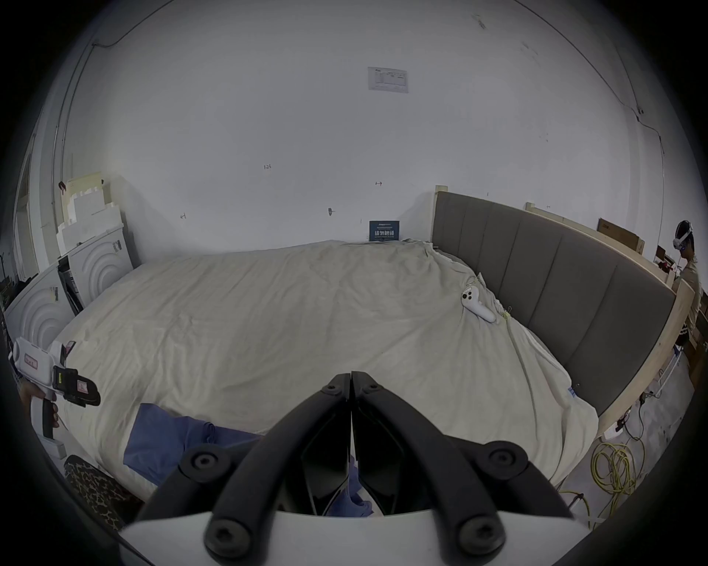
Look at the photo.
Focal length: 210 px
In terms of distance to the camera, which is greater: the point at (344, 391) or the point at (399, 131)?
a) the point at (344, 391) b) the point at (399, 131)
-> b) the point at (399, 131)
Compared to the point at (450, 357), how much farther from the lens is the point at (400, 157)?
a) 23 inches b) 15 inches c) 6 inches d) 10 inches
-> a) 23 inches
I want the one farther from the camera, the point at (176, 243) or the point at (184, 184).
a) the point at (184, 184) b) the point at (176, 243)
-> b) the point at (176, 243)
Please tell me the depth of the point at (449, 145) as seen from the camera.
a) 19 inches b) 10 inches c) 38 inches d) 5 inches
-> c) 38 inches
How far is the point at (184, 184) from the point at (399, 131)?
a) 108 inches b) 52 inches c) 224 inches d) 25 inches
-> b) 52 inches
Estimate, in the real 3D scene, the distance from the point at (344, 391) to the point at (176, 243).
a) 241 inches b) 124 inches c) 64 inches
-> c) 64 inches
